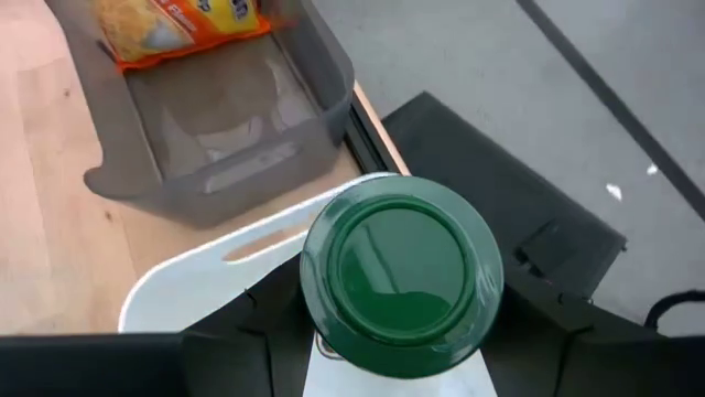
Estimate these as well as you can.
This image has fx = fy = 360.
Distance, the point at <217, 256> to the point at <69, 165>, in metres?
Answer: Roughly 0.17 m.
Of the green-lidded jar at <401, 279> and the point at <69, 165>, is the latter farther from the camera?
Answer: Yes.
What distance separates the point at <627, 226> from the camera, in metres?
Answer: Somewhere near 1.14 m.
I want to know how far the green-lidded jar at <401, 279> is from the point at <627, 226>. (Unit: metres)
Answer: Estimated: 1.38 m.
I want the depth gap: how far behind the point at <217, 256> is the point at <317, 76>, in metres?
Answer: Something like 0.09 m.
